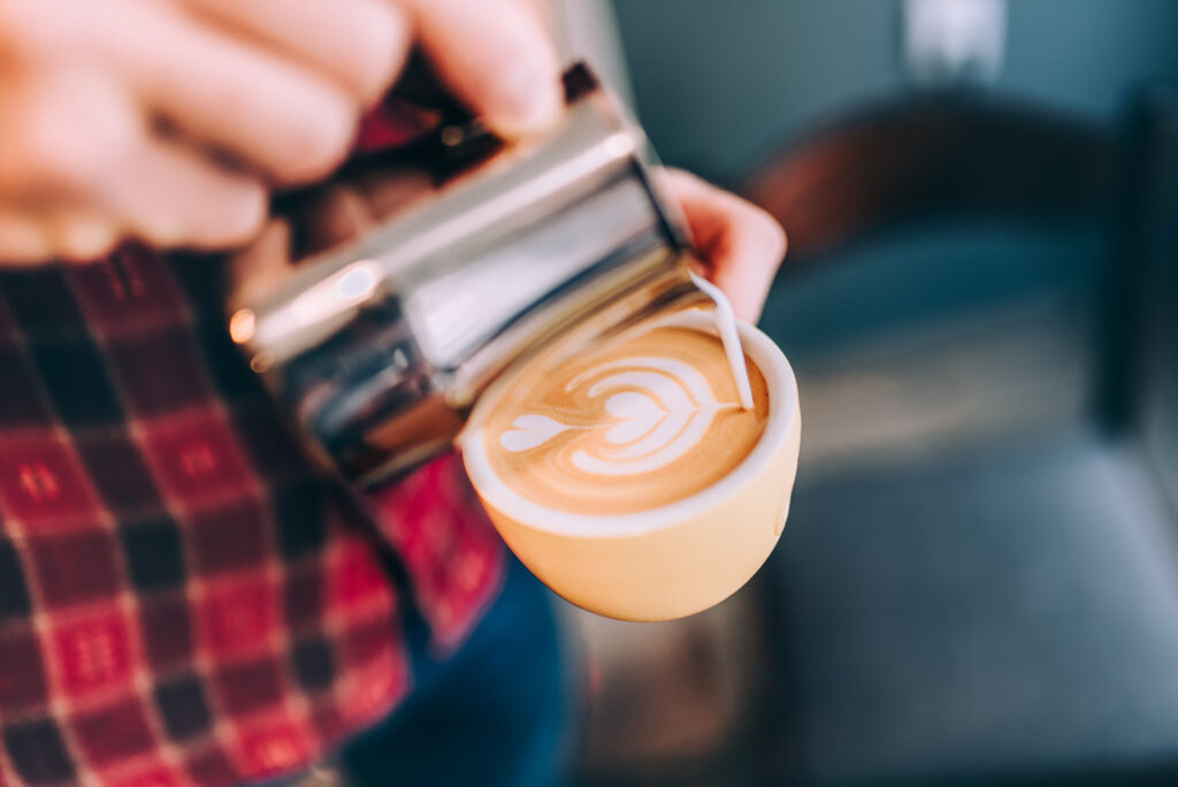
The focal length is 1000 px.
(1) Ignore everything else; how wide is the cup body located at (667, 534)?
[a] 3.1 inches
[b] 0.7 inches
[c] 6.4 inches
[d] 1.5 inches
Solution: a
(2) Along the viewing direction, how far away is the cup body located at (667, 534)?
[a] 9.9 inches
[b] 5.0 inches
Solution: a
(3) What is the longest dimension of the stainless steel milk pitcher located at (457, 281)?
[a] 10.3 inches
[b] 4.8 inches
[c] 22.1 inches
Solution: b
